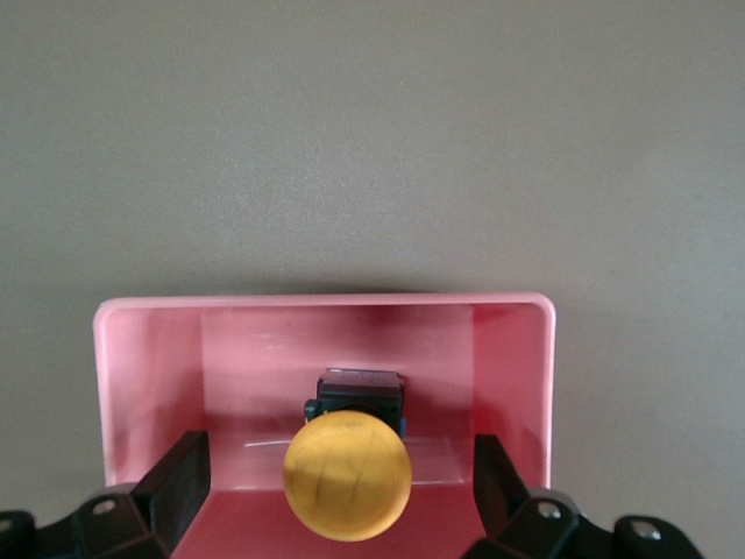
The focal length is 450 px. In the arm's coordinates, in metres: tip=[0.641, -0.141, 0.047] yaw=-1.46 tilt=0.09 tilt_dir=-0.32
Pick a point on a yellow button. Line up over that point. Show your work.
Yellow button: pixel (347, 466)
Going straight down, the gripper lands at: (345, 445)
Error right in the picture ≈ 0.001 m
Error up in the picture ≈ 0.007 m, after correcting for the viewing angle (in raw pixels, the point is below the landing spot)
Picture right, in the arm's axes = (cos(yaw), sin(yaw)) = (cos(-1.46), sin(-1.46)) = (0.111, -0.994)
Picture up, in the arm's axes = (-sin(yaw), cos(yaw)) = (0.994, 0.111)
Move = error right × picture right + error up × picture up = 0.001 × (0.111, -0.994) + 0.007 × (0.994, 0.111) = (0.007, 0.000) m
New position = tip + move = (0.641, -0.141) + (0.007, 0.000) = (0.648, -0.141) m
Distance to move = √(0.007² + 0.000²) = 0.007 m
Already lined up (within 0.02 m)? 0.007 < 0.02, so yes
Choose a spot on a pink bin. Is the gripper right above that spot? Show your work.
Pink bin: pixel (224, 366)
Going straight down, the gripper lands at: (345, 445)
Error right in the picture ≈ -0.057 m
Error up in the picture ≈ 0.018 m
Picture right, in the arm's axes = (cos(yaw), sin(yaw)) = (cos(-1.46), sin(-1.46)) = (0.111, -0.994)
Picture up, in the arm's axes = (-sin(yaw), cos(yaw)) = (0.994, 0.111)
Move = error right × picture right + error up × picture up = -0.057 × (0.111, -0.994) + 0.018 × (0.994, 0.111) = (0.012, 0.059) m
New position = tip + move = (0.641, -0.141) + (0.012, 0.059) = (0.653, -0.082) m
Distance to move = √(0.012² + 0.059²) = 0.060 m
Lined up (within 0.02 m)? 0.060 ≥ 0.02, so no
